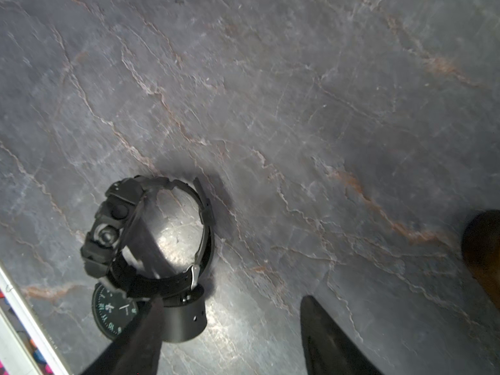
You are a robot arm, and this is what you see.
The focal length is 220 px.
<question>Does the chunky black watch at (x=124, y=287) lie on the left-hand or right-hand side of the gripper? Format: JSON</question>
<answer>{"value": "left"}</answer>
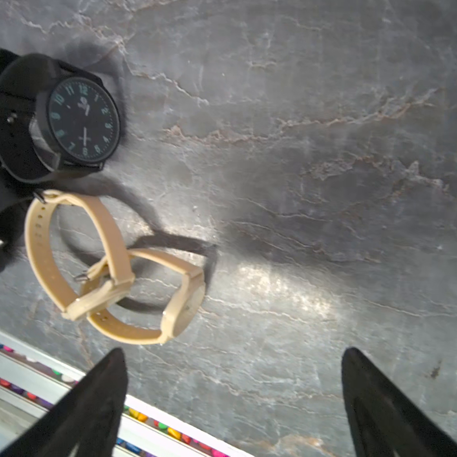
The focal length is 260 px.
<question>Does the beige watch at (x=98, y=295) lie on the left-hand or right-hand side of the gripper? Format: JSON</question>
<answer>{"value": "left"}</answer>
